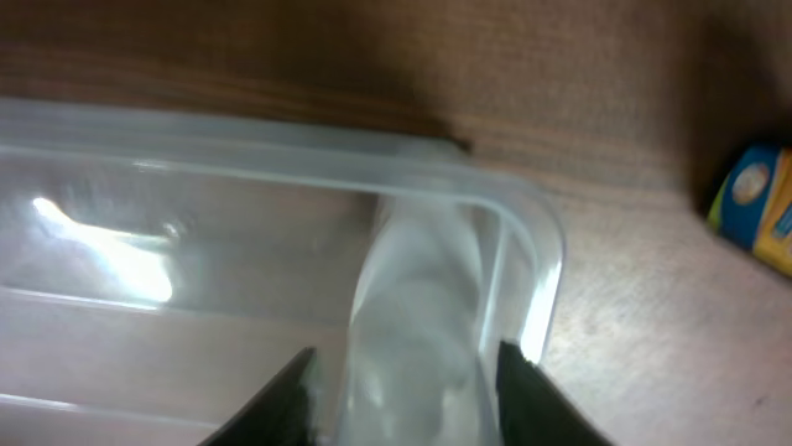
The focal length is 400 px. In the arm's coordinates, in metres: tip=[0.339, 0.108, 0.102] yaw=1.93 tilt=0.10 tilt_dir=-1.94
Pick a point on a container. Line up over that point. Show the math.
Container: at (188, 218)
Going straight down, the gripper lands at: (410, 211)
Error right in the picture ≈ -0.117 m
Error up in the picture ≈ -0.007 m
Picture right, in the arm's axes = (cos(yaw), sin(yaw)) = (cos(1.93), sin(1.93)) = (-0.352, 0.936)
Picture up, in the arm's axes = (-sin(yaw), cos(yaw)) = (-0.936, -0.352)
Move = error right × picture right + error up × picture up = -0.117 × (-0.352, 0.936) + (-0.007) × (-0.936, -0.352) = (0.048, -0.107) m
Goal = tip + move = (0.339, 0.108) + (0.048, -0.107) = (0.387, 0.001) m
Distance to move = √(0.048² + (-0.107)²) = 0.117 m
Lined up before the move (within 0.02 m)? 0.117 ≥ 0.02, so no
